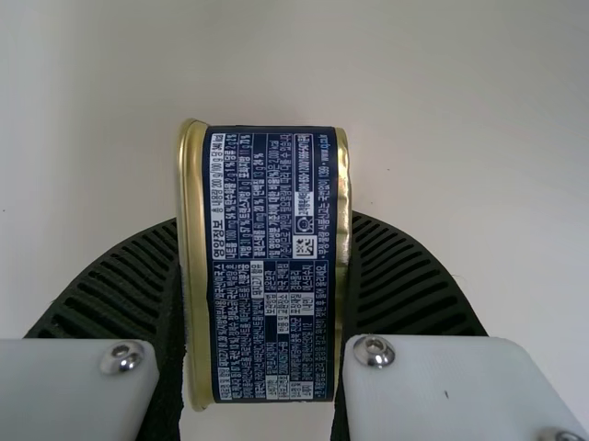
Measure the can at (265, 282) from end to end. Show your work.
True size ≈ 8.1 cm
Endpoints: (263, 125), (268, 401)
Apparent size = sqrt((268 - 263)^2 + (401 - 125)^2) = 276 px
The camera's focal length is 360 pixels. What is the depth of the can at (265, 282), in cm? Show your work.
Distance = focal length * true size / apparent size = 360 * 8.1 / 276 = 10.6 cm
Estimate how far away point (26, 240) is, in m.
0.206
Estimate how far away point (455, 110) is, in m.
0.171
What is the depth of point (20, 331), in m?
0.203
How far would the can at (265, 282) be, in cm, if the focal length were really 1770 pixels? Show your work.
Distance = focal length * true size / apparent size = 1770 * 8.1 / 276 = 51.9 cm
